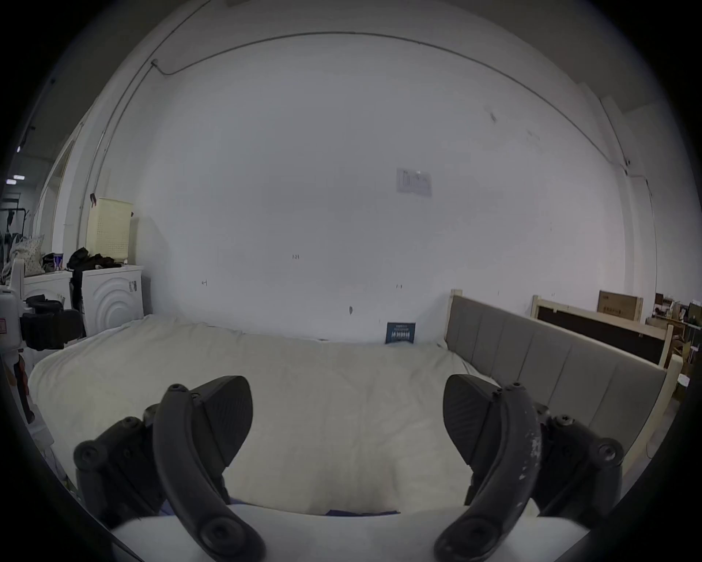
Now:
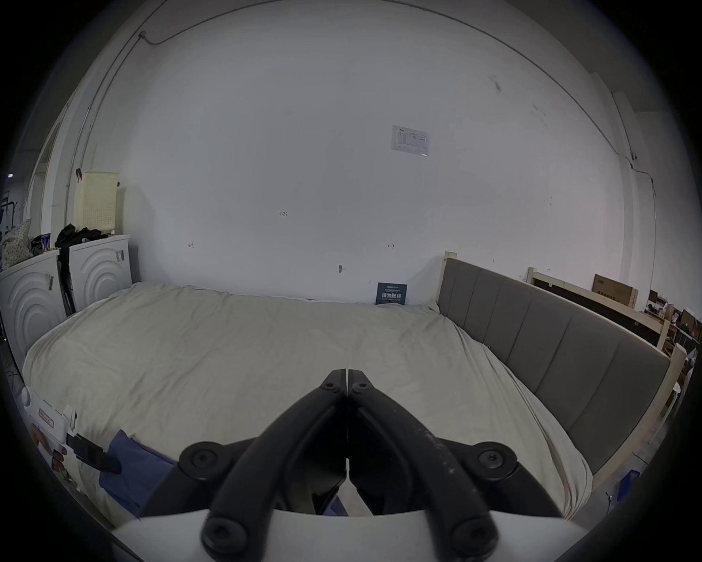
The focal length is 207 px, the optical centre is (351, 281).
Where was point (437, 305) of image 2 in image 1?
[445, 342]
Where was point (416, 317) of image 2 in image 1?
[425, 355]
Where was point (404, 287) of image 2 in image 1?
[412, 325]
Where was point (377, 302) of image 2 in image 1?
[387, 341]
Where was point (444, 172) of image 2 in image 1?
[447, 211]
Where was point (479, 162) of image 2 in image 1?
[480, 198]
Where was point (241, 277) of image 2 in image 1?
[254, 317]
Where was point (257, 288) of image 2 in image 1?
[269, 328]
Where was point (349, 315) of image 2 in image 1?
[361, 356]
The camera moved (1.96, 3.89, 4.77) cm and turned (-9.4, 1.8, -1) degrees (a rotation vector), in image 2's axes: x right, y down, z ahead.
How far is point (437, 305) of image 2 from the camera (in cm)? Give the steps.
In image 1: (445, 342)
Lens distortion: too large to triangulate
Depth ≈ 109.9 cm
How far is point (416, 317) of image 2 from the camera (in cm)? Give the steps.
In image 1: (425, 355)
Lens distortion: small
With the camera's turn undone = (425, 355) rotated by (9.4, -1.8, 1) degrees = (414, 319)
Disparity in x = 414 − 416 = -2 px, too small to triangulate
Depth ≈ 96.5 cm
